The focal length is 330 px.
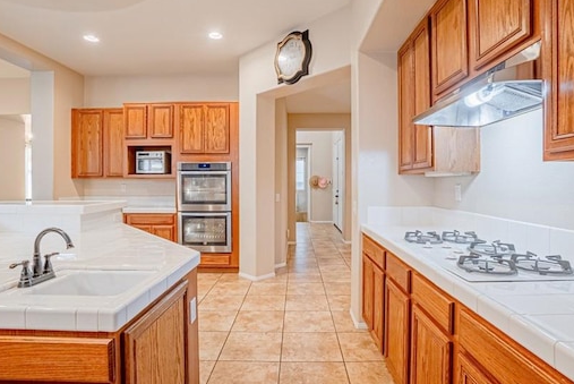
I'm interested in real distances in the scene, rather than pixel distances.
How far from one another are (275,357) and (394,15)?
2.46 m

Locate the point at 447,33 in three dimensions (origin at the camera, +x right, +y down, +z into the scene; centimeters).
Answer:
(92, -90, 186)

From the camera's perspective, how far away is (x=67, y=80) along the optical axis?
191 inches

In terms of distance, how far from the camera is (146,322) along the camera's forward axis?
1149mm

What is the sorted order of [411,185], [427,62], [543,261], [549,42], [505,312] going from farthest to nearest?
[411,185], [427,62], [543,261], [549,42], [505,312]

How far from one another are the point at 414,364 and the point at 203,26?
11.8 feet

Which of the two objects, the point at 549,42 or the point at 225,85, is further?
the point at 225,85

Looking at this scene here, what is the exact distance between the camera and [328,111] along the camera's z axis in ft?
20.7

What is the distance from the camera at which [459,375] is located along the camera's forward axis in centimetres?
119

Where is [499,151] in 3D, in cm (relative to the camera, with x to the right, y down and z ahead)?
(127, -24, 195)

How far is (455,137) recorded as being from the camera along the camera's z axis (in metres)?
2.14

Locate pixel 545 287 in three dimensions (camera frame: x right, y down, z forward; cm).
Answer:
(85, 31, 108)

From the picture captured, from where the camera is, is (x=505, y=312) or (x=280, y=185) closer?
(x=505, y=312)

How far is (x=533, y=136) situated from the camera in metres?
1.67

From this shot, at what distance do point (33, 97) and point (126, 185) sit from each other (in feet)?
5.30

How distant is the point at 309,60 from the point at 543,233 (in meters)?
2.59

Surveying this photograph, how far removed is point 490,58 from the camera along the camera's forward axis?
148cm

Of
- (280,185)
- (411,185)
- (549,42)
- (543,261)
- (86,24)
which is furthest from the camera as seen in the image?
(280,185)

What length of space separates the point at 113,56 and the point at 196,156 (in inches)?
64.5

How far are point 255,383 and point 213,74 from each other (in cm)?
427

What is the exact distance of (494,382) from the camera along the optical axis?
3.19 feet

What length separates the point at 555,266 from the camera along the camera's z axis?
1280 millimetres

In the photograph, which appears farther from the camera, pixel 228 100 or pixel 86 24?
pixel 228 100
